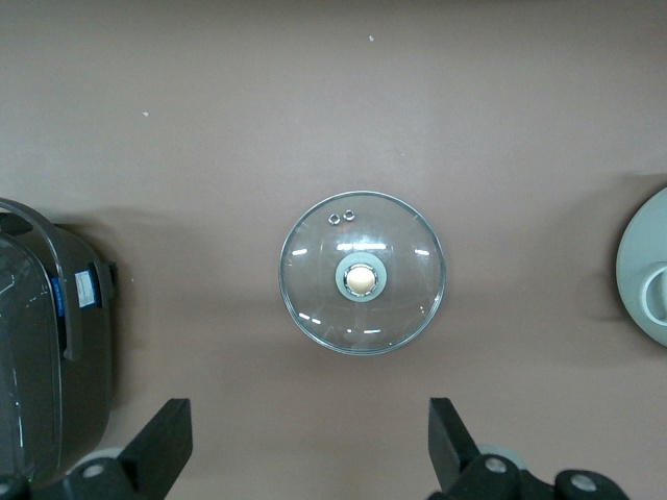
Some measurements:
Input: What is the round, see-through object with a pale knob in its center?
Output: It is a glass lid.
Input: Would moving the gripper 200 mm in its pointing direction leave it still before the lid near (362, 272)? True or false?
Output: True
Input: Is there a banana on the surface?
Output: No, there is no banana in view.
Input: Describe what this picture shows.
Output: A clear round lid with a pale center knob lies on a plain brownish-gray surface, with a dark appliance-like object partly visible on the left, a pale green round object at the right edge, and black gripper parts at the bottom.
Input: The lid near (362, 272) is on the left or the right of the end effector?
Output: That's right.
